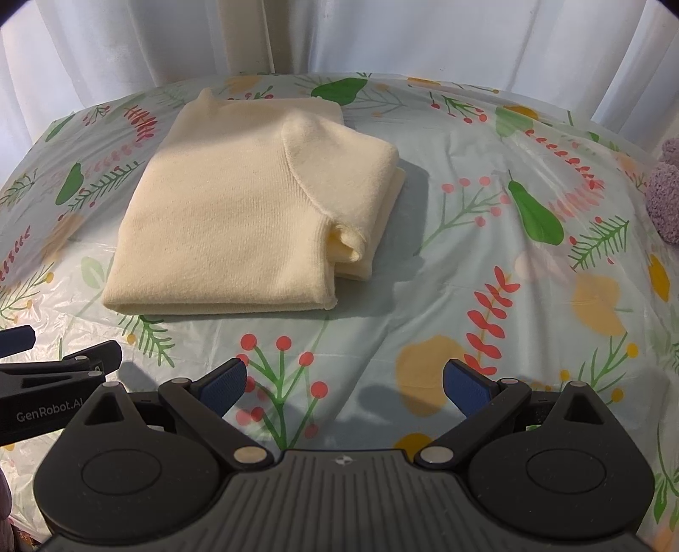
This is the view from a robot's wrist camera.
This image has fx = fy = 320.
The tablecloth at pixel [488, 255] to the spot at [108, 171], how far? 18.2 inches.
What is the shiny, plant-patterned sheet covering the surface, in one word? Tablecloth
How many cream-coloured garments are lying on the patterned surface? There is one cream-coloured garment.
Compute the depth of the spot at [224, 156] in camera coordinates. 9.8 inches.
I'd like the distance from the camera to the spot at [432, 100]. 14.1 inches.
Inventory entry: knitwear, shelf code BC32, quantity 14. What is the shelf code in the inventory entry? The shelf code is BC32.
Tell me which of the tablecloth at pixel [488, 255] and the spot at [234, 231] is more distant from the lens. The tablecloth at pixel [488, 255].
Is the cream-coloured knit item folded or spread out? It is folded.
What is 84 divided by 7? 84 divided by 7 is 12.
